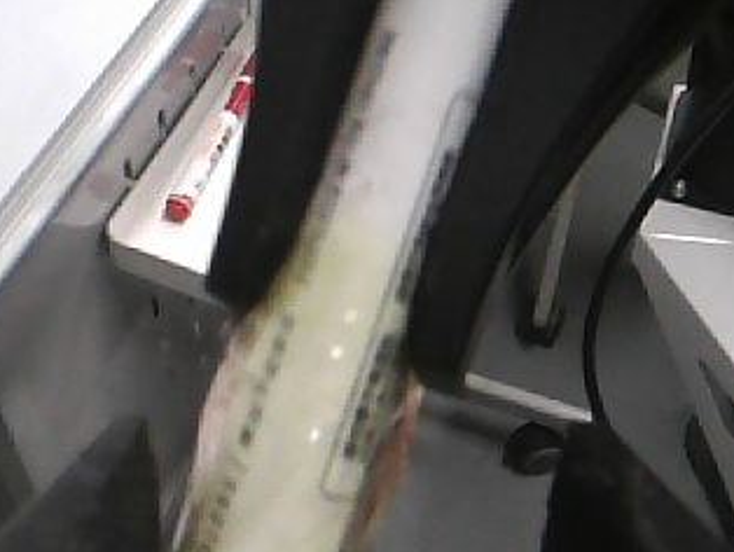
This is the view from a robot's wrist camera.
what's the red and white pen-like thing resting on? It's lying on a white tabletop or shelf.
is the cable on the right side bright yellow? No, it's black.
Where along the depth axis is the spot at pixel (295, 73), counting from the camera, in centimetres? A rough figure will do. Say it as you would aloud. eleven centimetres
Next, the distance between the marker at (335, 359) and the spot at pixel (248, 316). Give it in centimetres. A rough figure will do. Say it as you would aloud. one centimetre
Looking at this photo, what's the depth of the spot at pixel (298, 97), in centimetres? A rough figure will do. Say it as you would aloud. eleven centimetres
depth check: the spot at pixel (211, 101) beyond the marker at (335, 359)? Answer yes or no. yes
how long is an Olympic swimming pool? 50 metres
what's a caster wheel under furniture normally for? Letting it roll across the floor
